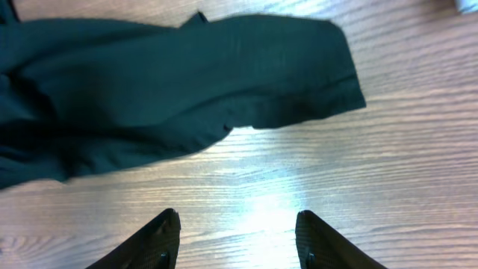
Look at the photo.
Q: What's the left-right separation from the fingertips to the cloth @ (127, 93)?
A: left by 14.5 centimetres
Q: how much further does the gripper need to advance to be level with the cloth
A: 23.7 centimetres
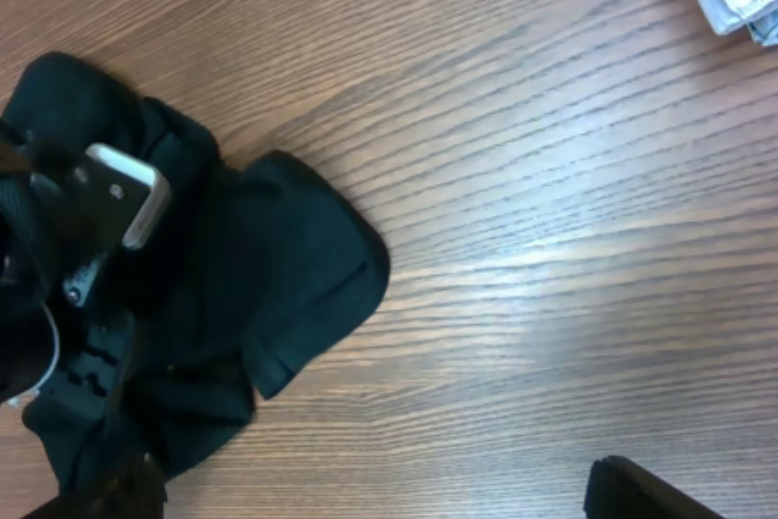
Q: What's the left-right separation from the fingertips to the cloth @ (256, 278)?
A: left by 8.0 centimetres
Q: how much further does the gripper need to advance to be level with the cloth @ (256, 278)
A: 27.1 centimetres
